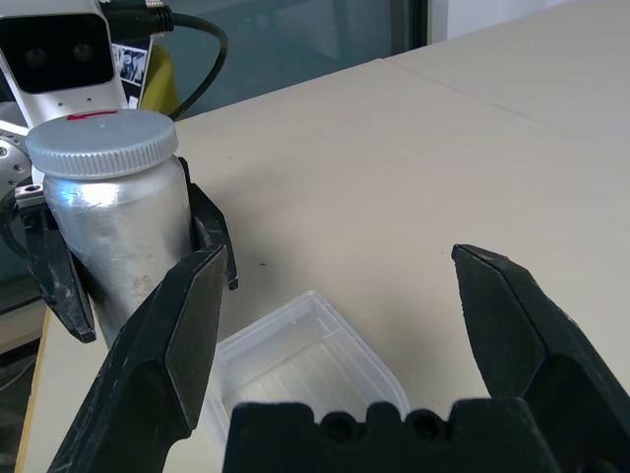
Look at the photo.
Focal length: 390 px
[INFO] the surface at (556, 272) camera distance: 283 mm
[INFO] closest to lens, the surface at (393, 251) or the surface at (168, 259): The surface at (168, 259)
[INFO] distance from camera to the surface at (457, 206): 367 mm
[INFO] distance camera to the surface at (574, 368): 72 mm
[INFO] depth to the surface at (343, 178): 452 mm
[INFO] depth of the surface at (125, 350): 77 mm
